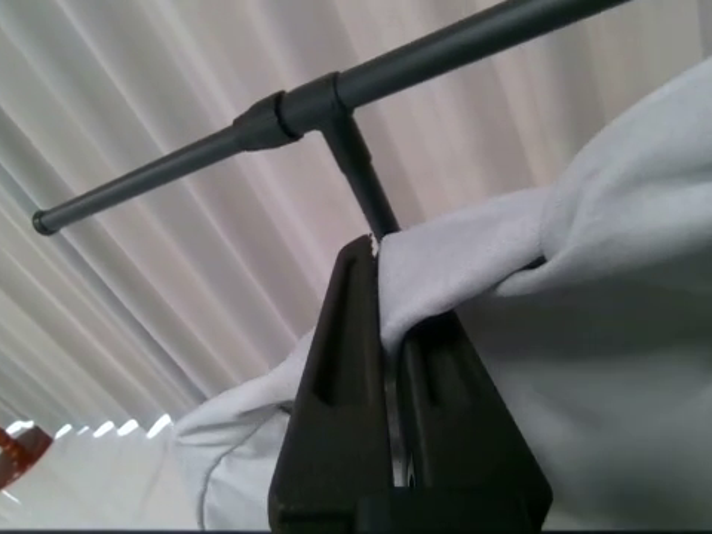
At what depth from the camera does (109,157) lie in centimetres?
121.5

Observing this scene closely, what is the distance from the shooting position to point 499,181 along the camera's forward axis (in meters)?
1.051

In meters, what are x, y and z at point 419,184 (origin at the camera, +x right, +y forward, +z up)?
(0.145, 1.119, 0.190)

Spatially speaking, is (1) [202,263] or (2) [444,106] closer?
(2) [444,106]

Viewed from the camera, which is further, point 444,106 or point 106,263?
point 106,263

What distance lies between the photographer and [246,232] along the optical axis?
1.310 m

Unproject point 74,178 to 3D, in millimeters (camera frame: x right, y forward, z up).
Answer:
(-778, 1287, 244)

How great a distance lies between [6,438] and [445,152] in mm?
2549

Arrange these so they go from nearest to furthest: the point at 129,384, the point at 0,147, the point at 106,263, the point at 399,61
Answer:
the point at 399,61, the point at 0,147, the point at 106,263, the point at 129,384

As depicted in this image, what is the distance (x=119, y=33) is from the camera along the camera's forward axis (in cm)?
101.3

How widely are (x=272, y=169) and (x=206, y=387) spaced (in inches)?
38.40

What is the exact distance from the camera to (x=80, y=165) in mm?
1256

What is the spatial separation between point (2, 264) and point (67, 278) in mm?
258

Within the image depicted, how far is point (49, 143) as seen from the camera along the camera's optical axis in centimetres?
122.8

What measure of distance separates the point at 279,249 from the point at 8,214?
84.4cm

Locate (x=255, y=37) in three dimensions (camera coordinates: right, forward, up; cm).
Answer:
(-20.2, 95.2, 46.1)

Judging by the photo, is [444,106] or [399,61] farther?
[444,106]

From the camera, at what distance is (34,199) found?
4.359ft

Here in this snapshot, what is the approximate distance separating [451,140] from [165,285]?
0.992 m

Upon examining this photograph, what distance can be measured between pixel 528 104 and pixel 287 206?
614mm

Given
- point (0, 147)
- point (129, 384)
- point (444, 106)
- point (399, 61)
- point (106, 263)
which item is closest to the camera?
point (399, 61)

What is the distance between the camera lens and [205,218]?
1.310 metres

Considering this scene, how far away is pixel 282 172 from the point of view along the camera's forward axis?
3.828ft
